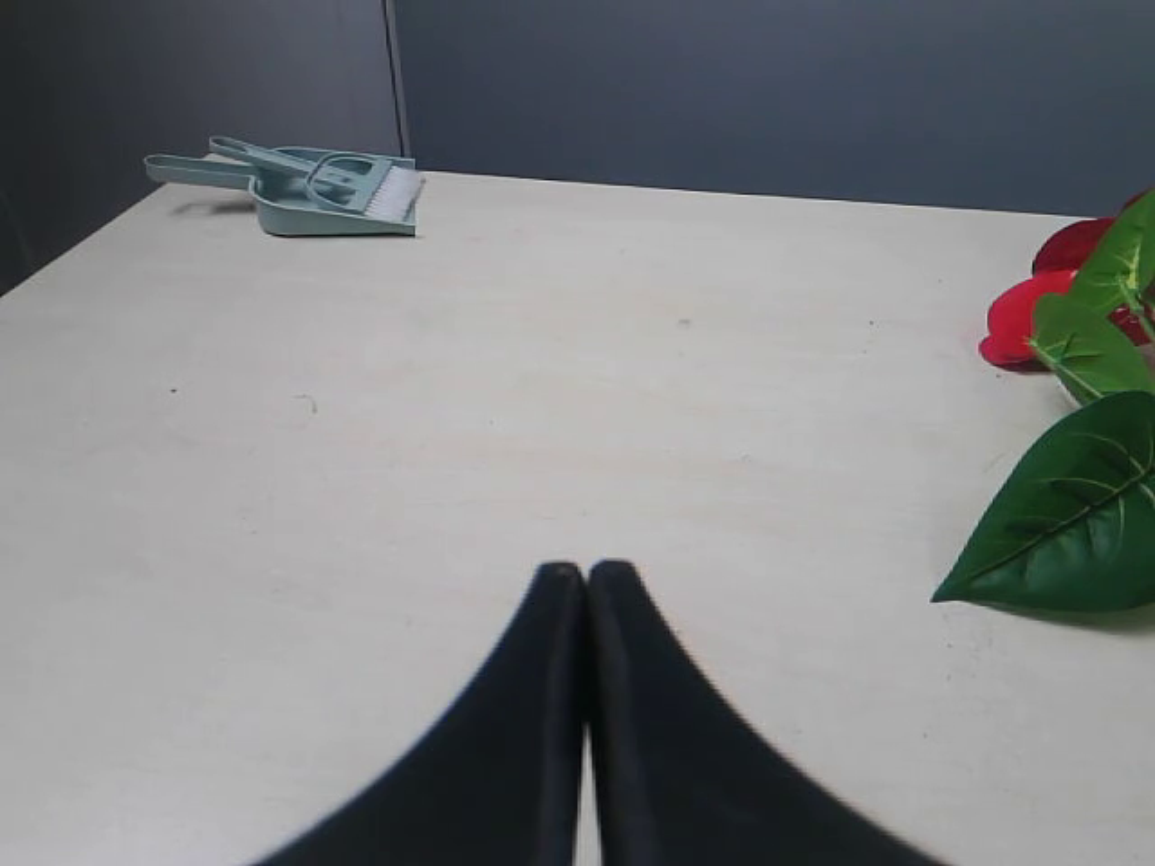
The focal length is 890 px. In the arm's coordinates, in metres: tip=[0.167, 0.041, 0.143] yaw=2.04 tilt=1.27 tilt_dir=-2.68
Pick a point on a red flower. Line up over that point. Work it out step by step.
Red flower: at (1080, 511)
Where the gripper would land: below the image
Gap right in the image ≈ 0.192 m
Gap up in the image ≈ 0.162 m
Image right, in the arm's axes = (cos(yaw), sin(yaw)) = (cos(2.04), sin(2.04)) = (-0.452, 0.892)
Image up, in the arm's axes = (-sin(yaw), cos(yaw)) = (-0.892, -0.452)
Move = gap right × image right + gap up × image up = 0.192 × (-0.452, 0.892) + 0.162 × (-0.892, -0.452) = (-0.231, 0.098) m
Goal = tip + move = (0.167, 0.041) + (-0.231, 0.098) = (-0.064, 0.139) m
Distance to move = √((-0.231)² + 0.098²) = 0.251 m
Lined up before moving (within 0.02 m)? 0.251 ≥ 0.02, so no
